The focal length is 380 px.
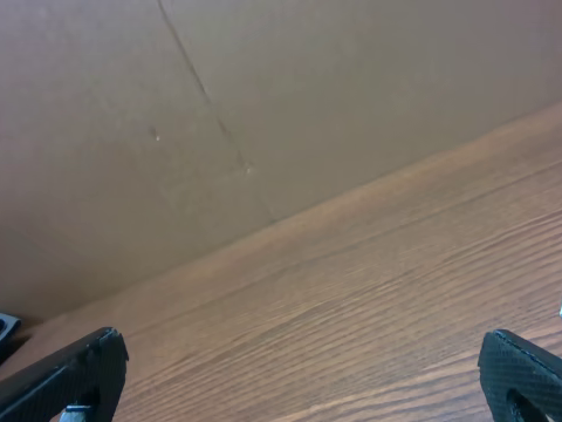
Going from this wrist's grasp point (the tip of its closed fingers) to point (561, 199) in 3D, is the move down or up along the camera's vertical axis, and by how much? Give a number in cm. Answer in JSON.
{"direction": "up", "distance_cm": 4.6}

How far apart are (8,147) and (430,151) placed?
0.663m

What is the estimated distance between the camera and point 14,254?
0.694 m

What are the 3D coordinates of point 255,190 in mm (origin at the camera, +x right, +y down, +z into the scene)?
(-41, -34, 637)

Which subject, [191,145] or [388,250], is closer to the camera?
[388,250]

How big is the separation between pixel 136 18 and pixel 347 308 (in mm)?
475

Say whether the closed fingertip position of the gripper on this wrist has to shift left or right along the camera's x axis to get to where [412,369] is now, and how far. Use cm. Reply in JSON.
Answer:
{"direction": "right", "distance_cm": 9.8}

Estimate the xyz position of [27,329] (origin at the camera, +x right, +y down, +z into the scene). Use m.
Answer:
(-0.495, 0.233, 0.767)

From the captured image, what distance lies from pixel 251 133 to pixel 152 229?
0.244 metres

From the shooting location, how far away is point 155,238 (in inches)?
26.68

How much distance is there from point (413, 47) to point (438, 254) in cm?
32.2

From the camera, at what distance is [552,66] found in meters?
0.544

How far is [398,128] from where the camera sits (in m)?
0.587

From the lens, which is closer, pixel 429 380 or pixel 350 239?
pixel 429 380

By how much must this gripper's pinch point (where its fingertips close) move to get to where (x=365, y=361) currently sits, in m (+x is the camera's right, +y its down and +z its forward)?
(0.067, 0.093, 0.224)

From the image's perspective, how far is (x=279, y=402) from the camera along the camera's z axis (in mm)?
327

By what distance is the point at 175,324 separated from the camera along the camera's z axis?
52.5 centimetres

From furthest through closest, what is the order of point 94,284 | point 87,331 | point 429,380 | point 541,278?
1. point 94,284
2. point 87,331
3. point 541,278
4. point 429,380

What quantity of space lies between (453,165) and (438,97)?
4.38 inches

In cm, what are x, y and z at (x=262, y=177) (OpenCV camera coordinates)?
(-2.8, -5.5, 62.6)

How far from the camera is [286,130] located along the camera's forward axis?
1.946ft

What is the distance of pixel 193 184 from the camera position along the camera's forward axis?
0.633 metres

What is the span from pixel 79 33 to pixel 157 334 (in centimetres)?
42.9

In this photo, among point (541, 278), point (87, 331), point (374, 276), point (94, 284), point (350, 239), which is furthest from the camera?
point (94, 284)

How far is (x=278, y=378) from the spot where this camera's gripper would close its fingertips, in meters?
0.283

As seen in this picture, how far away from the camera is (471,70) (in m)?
0.549

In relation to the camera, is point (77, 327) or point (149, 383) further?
point (77, 327)
